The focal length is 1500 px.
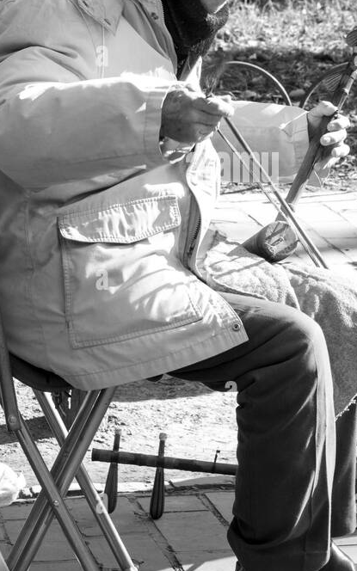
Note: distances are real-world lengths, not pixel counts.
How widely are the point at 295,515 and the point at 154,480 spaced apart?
3.11 ft

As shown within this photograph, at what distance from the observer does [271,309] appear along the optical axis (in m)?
3.22

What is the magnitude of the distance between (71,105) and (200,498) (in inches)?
64.8

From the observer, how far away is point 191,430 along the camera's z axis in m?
4.71

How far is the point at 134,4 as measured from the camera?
3.29 metres

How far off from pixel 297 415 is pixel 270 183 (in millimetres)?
636

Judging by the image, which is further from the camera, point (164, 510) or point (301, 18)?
point (301, 18)

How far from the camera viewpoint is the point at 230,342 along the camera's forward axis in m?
3.11

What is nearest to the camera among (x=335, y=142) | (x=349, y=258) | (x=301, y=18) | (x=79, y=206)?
(x=79, y=206)

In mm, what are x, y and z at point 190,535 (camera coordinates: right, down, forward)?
(32, 650, 3960)

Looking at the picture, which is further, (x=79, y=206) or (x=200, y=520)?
(x=200, y=520)

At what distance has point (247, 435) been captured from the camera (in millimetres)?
3240

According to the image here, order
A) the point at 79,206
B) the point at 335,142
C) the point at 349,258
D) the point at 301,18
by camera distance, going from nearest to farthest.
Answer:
1. the point at 79,206
2. the point at 335,142
3. the point at 349,258
4. the point at 301,18

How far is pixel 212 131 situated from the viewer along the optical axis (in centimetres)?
286

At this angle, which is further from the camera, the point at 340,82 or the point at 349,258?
the point at 349,258

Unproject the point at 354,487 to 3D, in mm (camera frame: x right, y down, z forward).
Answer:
(425, 486, 3640)

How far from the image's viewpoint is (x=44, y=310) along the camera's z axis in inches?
123

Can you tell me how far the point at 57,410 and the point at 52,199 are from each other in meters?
0.87

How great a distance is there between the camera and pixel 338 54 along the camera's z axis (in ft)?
32.5

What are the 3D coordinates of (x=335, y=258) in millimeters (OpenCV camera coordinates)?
(654, -112, 6237)

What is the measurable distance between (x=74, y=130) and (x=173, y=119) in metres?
0.19

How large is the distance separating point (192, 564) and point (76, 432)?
2.17 ft

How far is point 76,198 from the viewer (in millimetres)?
3129
